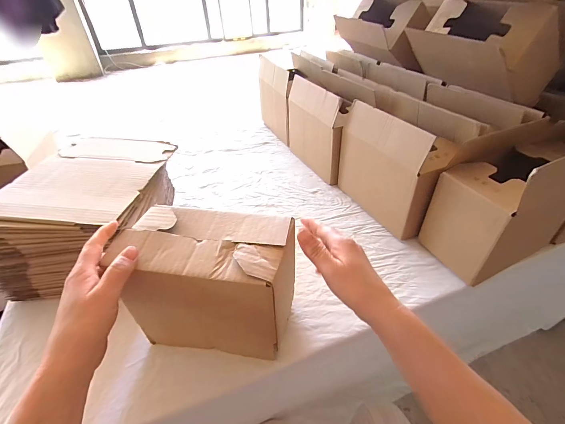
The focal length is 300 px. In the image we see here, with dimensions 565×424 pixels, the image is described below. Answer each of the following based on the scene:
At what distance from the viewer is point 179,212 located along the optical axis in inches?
15.08

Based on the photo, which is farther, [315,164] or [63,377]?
[315,164]

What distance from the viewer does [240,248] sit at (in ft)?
1.083

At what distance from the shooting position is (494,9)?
23.23 inches

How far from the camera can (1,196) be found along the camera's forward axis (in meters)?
0.496

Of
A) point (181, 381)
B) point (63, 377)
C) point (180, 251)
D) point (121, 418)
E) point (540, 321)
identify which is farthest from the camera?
point (540, 321)

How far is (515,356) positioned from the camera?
1.072 metres

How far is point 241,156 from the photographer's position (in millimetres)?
904

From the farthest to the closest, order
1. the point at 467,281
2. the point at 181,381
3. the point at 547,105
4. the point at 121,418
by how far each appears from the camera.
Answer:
the point at 547,105, the point at 467,281, the point at 181,381, the point at 121,418

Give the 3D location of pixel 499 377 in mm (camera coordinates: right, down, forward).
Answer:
(742, 564, 1015)

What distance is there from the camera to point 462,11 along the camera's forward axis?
2.140 feet

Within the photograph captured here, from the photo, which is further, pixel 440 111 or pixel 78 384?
pixel 440 111

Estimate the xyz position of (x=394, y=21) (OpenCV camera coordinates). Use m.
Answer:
(0.295, -0.502, 0.781)

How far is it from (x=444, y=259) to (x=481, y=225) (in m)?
0.113

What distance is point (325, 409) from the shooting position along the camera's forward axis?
64.5 cm

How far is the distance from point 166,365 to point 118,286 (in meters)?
0.187

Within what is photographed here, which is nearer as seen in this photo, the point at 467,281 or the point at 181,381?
the point at 181,381

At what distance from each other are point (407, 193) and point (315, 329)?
11.56 inches

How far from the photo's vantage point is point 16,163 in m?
0.699

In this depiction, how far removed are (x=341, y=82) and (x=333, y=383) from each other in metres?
0.732

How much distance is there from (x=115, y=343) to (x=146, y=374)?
2.63 inches

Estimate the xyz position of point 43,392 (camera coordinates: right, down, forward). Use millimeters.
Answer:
(-191, 144, 237)

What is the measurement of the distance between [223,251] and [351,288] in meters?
0.143
